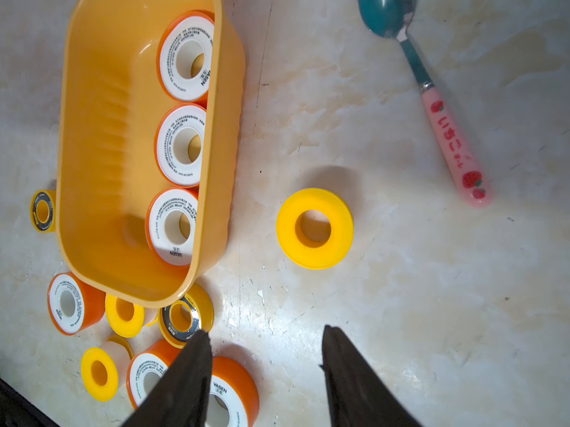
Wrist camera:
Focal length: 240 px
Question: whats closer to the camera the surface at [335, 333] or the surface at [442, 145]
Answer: the surface at [335, 333]

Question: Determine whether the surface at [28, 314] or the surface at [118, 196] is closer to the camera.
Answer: the surface at [118, 196]

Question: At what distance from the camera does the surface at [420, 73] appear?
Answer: 0.177 m

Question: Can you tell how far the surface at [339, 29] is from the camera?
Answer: 0.196 m

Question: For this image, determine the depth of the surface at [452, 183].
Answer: 0.181 m

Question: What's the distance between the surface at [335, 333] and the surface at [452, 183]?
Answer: 0.147 m

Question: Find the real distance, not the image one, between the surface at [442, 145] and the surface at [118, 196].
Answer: 0.314 m

